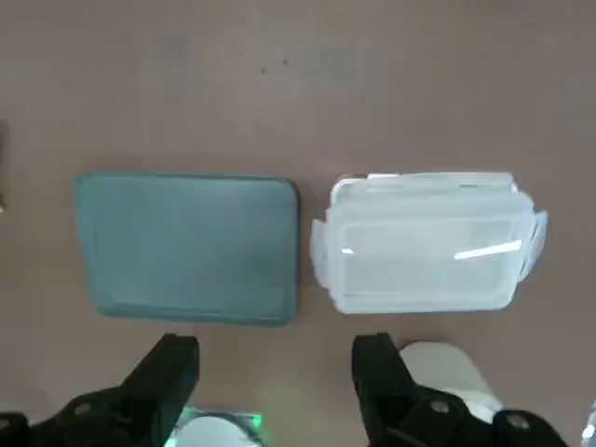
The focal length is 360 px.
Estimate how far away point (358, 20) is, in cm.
46.9
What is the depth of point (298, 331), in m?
0.60
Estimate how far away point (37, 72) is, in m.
0.52
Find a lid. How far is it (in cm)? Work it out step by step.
Position in the image: (181, 247)
Opposite edges: (81, 244), (297, 252)
Size in the image = √((297 - 81)² + (252 - 244)²) = 216 px
True size ≈ 35.6 cm
Depth = focal length · true size / size in the image = 360 · 35.6 / 216 = 59.3 cm
